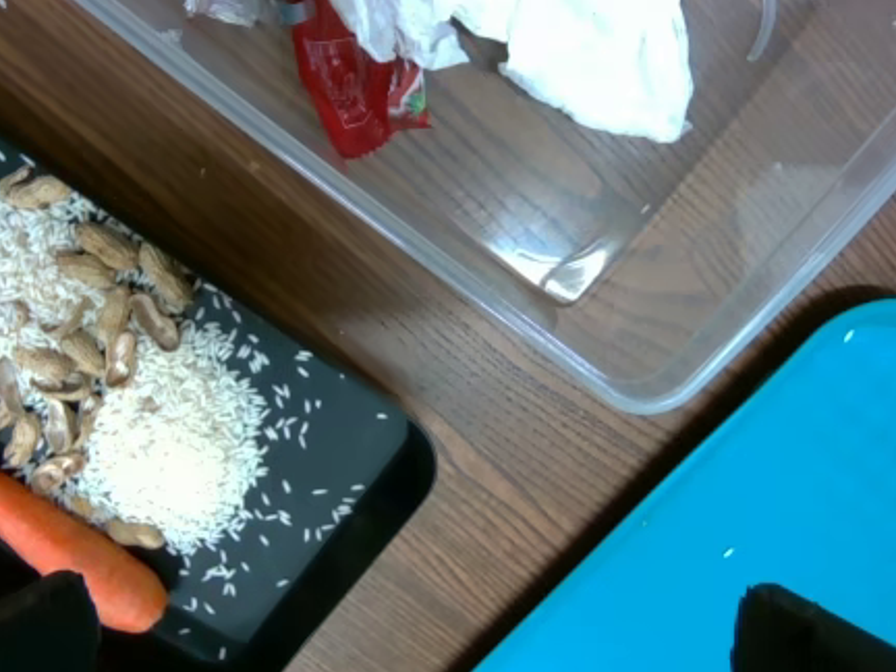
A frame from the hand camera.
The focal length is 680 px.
**Question:** The napkins at (602,57) sits on which side of the fingers, left or right?
**Answer:** The answer is right.

**Question:** I need to center on the rice at (177,444). Shift left or right?
**Answer:** Confirmed: left.

**Question:** How much further along its pointing direction must the tool tip go to reach the level of the rice at (177,444)? (Unit: inches) A rough figure will do.
**Answer:** Looks like 7 in.

**Question:** What distance along the pointing axis separates the jaws from the carrot at (23,529)? (Unit: inches) A rough figure will do.
**Answer:** 6 in along the approach axis.

**Question:** I wonder which is closer to the gripper fingertips, the red wrapper at (343,79) or the food scraps at (84,326).
**Answer:** The red wrapper is nearer.

**Question:** How far away is the black tray at (353,484) from the hand's fingertips? (Unit: inches) A rough figure will do.
**Answer:** About 9 in.

**Question:** Is the carrot at (23,529) found on the right side of the jaws from the camera's view? True or false?
**Answer:** false

